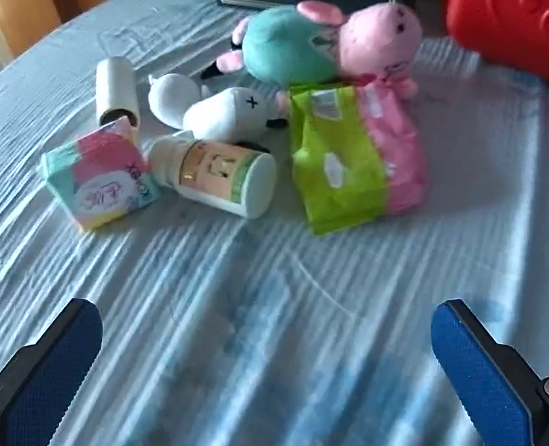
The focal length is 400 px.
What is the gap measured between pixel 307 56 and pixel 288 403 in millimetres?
292

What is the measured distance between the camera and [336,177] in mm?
297

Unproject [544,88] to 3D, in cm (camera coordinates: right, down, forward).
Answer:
(33.1, -15.4, 38.7)

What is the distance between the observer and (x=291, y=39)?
0.339 m

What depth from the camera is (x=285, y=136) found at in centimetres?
37.5

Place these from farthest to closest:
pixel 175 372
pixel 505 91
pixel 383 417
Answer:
pixel 505 91, pixel 175 372, pixel 383 417

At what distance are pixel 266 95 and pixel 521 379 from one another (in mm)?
385

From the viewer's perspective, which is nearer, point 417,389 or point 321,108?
point 417,389

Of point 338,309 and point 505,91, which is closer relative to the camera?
point 338,309

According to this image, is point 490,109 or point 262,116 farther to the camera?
point 490,109

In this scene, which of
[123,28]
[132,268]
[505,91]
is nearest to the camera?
[132,268]

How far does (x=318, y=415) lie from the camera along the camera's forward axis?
0.240 m

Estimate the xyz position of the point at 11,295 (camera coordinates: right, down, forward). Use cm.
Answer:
(-23.5, 7.1, 30.1)

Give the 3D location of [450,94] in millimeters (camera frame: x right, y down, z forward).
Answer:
(194, -136, 392)

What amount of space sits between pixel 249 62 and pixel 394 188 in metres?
0.190

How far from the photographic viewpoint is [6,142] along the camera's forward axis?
416 millimetres

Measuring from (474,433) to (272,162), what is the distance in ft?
0.819

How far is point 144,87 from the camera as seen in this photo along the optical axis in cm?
43.8

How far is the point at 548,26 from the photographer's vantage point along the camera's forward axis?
0.323m

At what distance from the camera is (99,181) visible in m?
0.296

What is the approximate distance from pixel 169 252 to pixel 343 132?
17.4 cm

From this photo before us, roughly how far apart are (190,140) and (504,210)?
0.275m

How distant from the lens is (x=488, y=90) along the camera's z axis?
392 mm
